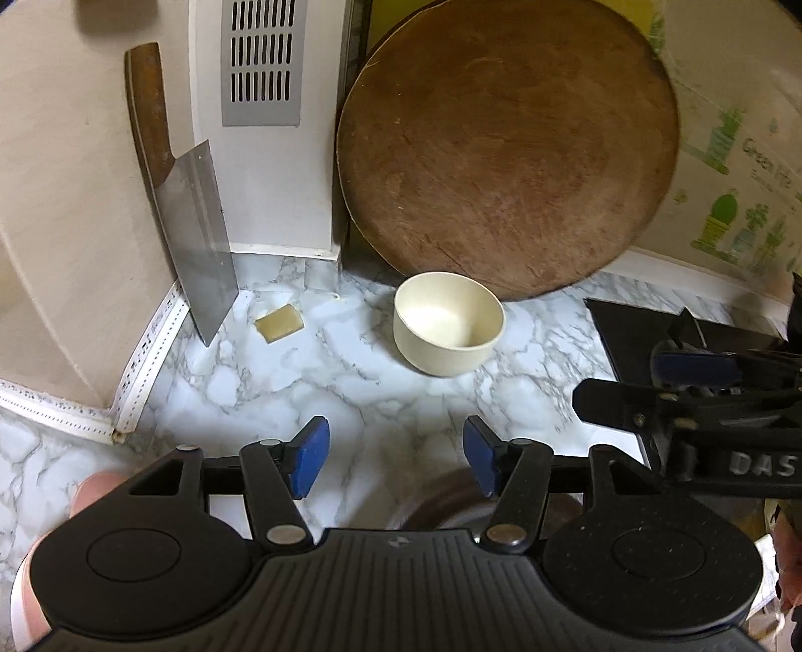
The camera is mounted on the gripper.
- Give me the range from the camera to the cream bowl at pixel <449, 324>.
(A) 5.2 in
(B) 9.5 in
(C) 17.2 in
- C
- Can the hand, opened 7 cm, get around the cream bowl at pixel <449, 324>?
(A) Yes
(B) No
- B
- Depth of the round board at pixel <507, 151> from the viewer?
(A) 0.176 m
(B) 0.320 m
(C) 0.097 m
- B
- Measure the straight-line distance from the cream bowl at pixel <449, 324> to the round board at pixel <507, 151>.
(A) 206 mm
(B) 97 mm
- A
